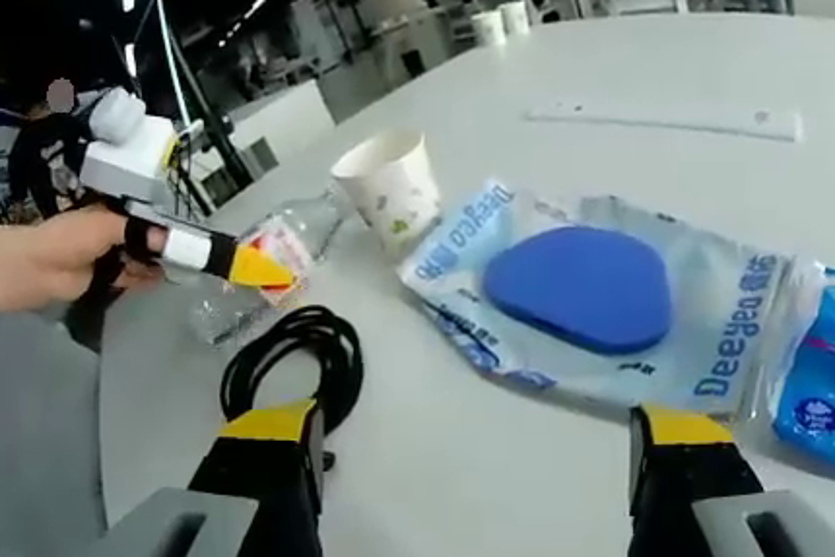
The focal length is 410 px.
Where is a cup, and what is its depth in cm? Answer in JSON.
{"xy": [385, 175], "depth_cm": 24.6}
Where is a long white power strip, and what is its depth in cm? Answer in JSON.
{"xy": [734, 121], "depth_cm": 30.7}
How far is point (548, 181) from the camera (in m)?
0.33
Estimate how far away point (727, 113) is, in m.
0.32
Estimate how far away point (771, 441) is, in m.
0.11
